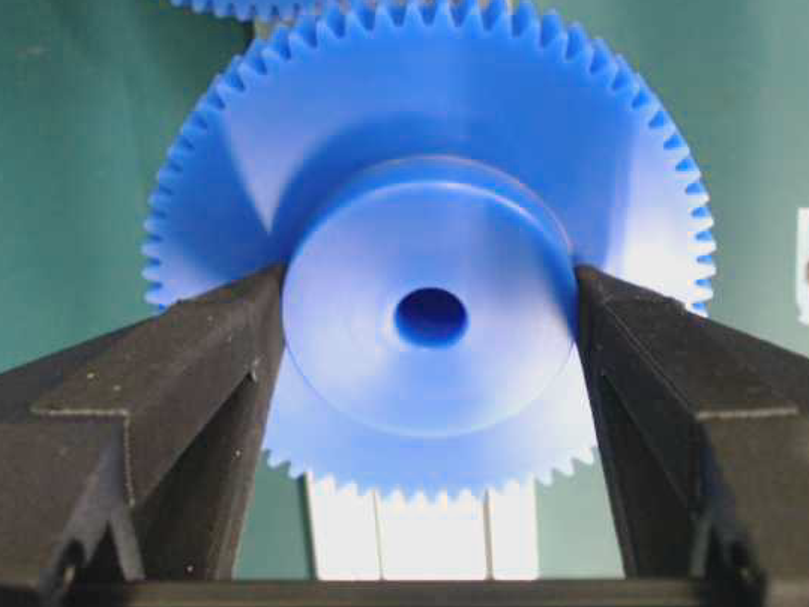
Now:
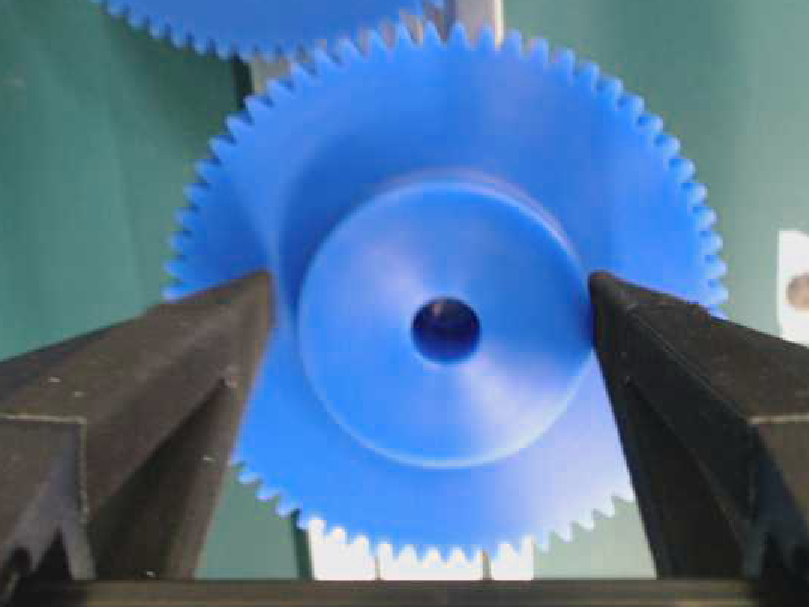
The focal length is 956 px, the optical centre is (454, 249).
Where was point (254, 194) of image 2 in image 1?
moved
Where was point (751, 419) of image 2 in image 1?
on the gripper
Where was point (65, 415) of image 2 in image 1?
on the gripper
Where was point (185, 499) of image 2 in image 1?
on the gripper
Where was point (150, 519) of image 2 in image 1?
on the gripper
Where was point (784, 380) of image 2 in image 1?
on the gripper
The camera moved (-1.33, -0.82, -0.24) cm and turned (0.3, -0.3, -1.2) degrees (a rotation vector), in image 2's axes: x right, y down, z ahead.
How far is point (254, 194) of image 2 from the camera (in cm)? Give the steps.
Same point in image 1: it moved, so can't triangulate
Depth ≈ 15.9 cm
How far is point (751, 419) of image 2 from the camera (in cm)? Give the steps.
Same point in image 1: it moves with the camera, so can't triangulate
Depth ≈ 9.5 cm
